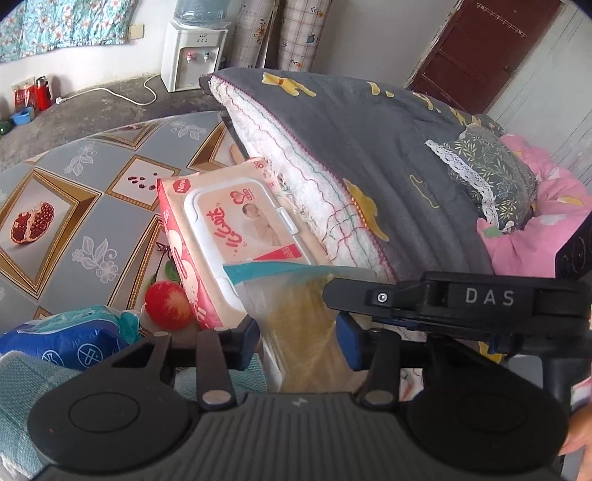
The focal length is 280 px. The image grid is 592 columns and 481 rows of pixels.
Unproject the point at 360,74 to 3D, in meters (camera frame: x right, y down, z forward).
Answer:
(0.496, -1.479, 1.913)

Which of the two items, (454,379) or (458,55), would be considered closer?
(454,379)

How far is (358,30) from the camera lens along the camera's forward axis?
4.920ft

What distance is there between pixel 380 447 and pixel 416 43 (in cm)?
277.4

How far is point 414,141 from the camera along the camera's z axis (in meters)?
0.444

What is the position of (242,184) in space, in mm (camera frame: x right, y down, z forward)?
(-50, -60, 233)

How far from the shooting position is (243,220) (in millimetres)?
215

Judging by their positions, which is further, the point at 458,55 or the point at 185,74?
the point at 458,55

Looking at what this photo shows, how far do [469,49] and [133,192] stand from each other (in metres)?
2.761

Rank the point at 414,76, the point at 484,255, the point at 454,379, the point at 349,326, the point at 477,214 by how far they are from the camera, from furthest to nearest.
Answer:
the point at 414,76 → the point at 477,214 → the point at 484,255 → the point at 349,326 → the point at 454,379

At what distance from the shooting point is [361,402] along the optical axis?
0.061 metres

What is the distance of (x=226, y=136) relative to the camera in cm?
34.5

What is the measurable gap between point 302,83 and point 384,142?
15.4 centimetres

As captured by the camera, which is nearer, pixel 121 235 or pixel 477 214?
pixel 121 235

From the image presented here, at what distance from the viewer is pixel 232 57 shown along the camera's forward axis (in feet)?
4.044

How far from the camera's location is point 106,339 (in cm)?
11.4

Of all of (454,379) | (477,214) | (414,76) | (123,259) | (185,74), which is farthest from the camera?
(414,76)

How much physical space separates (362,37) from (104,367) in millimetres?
2281

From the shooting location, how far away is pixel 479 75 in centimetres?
165.6

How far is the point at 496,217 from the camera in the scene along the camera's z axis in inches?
16.27

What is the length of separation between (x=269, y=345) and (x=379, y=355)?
0.085m

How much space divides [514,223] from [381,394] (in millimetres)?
508

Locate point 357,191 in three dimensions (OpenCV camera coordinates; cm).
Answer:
(5.4, -5.8, 25.2)
